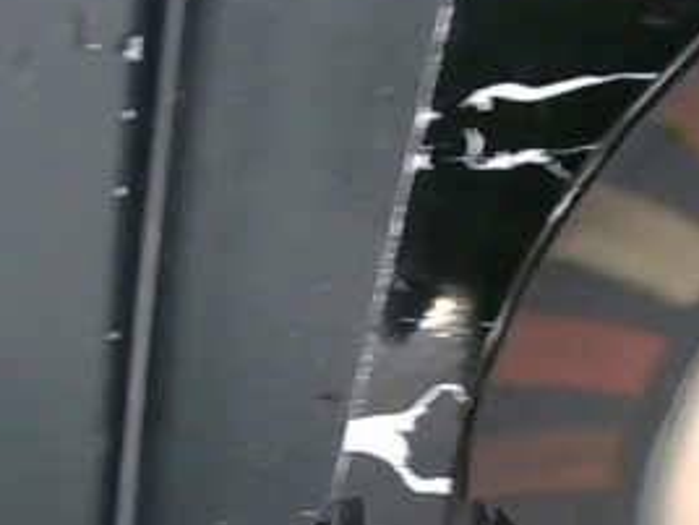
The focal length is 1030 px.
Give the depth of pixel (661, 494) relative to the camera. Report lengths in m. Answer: about 0.162 m
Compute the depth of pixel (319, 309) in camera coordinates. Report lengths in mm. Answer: about 174 mm
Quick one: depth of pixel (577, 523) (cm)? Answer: about 16.3 cm
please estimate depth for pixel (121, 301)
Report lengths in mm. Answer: about 177 mm
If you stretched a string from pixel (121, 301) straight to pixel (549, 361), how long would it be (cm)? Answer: about 7.4 cm
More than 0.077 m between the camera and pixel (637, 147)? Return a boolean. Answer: true
